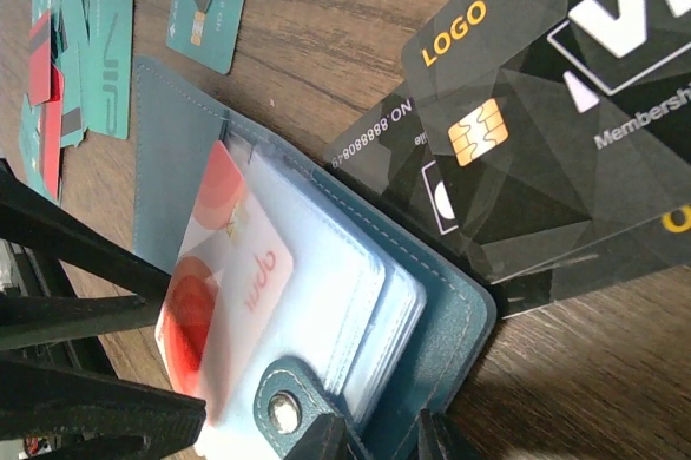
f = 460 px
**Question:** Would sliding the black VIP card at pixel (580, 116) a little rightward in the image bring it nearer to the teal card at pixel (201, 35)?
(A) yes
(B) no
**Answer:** (B) no

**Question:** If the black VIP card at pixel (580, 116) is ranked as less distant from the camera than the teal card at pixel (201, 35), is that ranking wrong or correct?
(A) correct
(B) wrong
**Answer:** (A) correct

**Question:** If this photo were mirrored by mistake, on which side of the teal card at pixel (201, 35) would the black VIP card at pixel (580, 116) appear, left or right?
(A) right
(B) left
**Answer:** (B) left

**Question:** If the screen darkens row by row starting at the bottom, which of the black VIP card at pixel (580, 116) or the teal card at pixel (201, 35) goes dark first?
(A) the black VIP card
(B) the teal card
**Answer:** (A) the black VIP card

